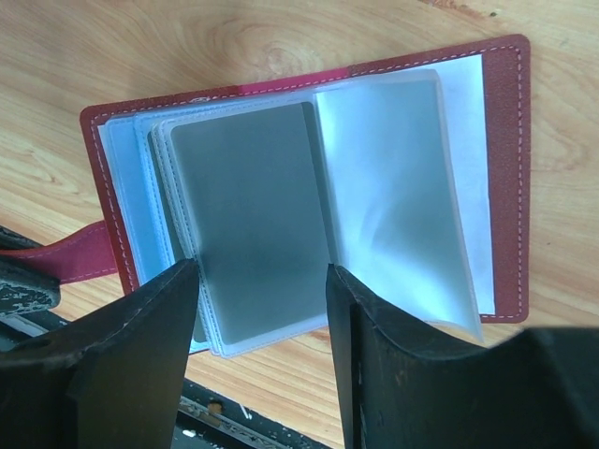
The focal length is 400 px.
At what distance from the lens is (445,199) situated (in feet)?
0.483

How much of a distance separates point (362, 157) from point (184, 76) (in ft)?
0.269

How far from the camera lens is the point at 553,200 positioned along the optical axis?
0.147m

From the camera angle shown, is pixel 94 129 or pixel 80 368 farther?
pixel 94 129

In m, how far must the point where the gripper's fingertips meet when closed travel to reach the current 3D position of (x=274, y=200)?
0.027

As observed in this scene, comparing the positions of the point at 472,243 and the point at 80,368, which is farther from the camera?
the point at 472,243

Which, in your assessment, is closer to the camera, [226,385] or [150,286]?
[150,286]

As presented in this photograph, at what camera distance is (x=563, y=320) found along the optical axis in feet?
0.519

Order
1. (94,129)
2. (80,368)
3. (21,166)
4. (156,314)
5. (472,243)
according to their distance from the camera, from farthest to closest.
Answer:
(21,166) → (472,243) → (94,129) → (156,314) → (80,368)

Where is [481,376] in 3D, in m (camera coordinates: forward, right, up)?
(0.042, 0.018, -0.015)

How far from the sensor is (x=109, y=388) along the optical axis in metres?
0.069

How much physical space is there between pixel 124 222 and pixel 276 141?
0.062 metres

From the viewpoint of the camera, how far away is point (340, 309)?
11.2cm

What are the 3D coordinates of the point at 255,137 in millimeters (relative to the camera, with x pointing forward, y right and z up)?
(143, -16, 31)

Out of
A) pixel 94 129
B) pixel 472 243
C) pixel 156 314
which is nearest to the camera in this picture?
pixel 156 314

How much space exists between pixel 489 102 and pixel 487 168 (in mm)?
23

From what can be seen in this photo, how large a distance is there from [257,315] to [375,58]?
10.6 cm

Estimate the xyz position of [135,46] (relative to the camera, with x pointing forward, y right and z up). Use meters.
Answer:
(0.166, -0.070, 0.076)

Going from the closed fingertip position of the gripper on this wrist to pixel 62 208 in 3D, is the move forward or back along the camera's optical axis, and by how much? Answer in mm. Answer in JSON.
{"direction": "forward", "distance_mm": 52}

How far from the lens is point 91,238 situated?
5.42 inches

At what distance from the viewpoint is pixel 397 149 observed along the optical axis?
0.476ft

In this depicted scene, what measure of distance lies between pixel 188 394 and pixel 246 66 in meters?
0.183

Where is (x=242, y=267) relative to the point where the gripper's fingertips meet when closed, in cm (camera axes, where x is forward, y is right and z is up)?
(0.3, -0.7, 0.1)

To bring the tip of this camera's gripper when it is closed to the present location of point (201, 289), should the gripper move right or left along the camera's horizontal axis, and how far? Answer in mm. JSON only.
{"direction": "left", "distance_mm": 23}

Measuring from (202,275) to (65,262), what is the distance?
0.047 m

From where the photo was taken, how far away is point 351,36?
0.480 feet

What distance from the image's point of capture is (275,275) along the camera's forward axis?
6.15 inches
